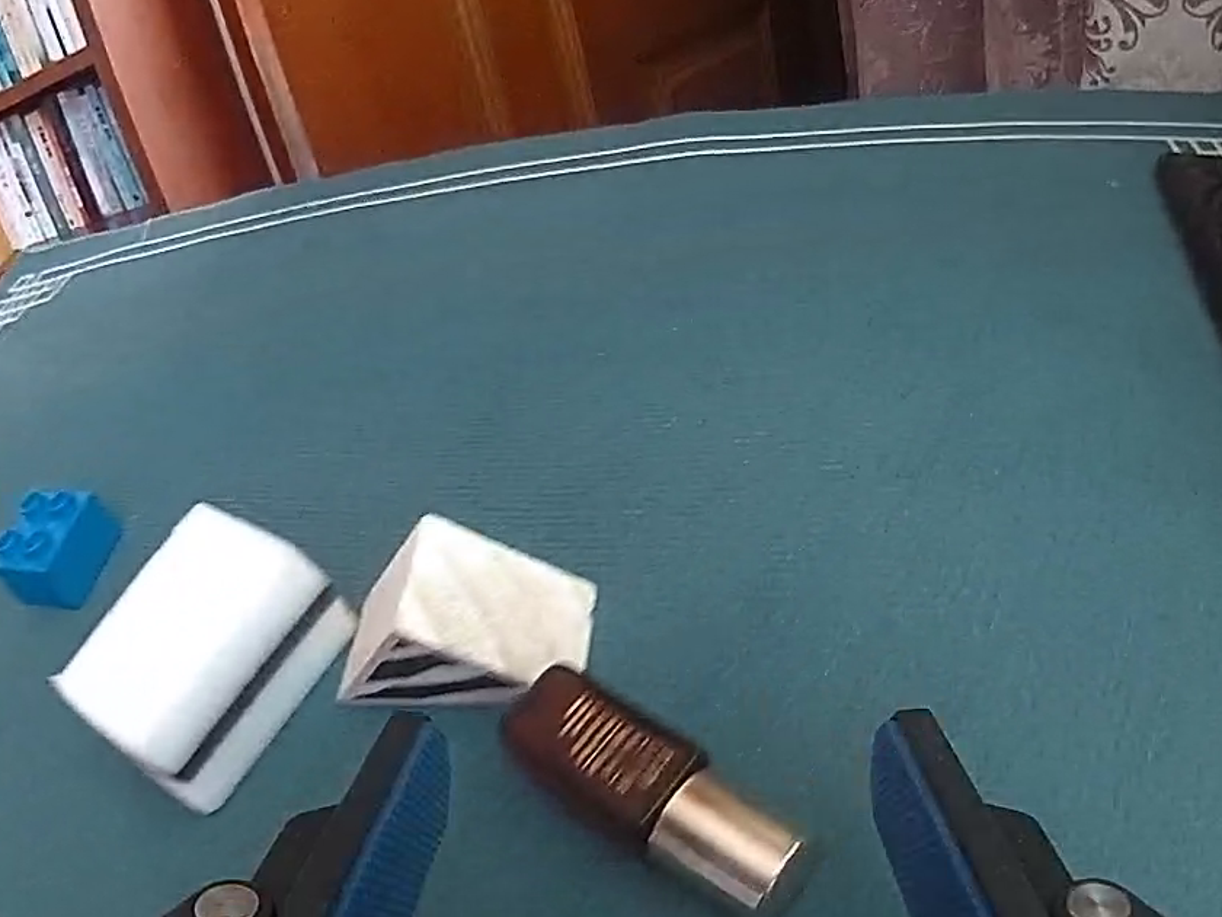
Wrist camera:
> If a robot that mixes up left and right were told to grab the one on the left in this view, which of the small brown bottle located at (639,779) or the blue brick located at (57,543) would it grab?
the small brown bottle
> From the camera's view, the space between the small brown bottle located at (639,779) and the blue brick located at (57,543) lies on which side of the blue brick located at (57,543), right or left?
right
> In OpenGL-style texture coordinates with v = 0 at the bottom of the image, which has the greater v, the small brown bottle located at (639,779) or the blue brick located at (57,543)?
the blue brick
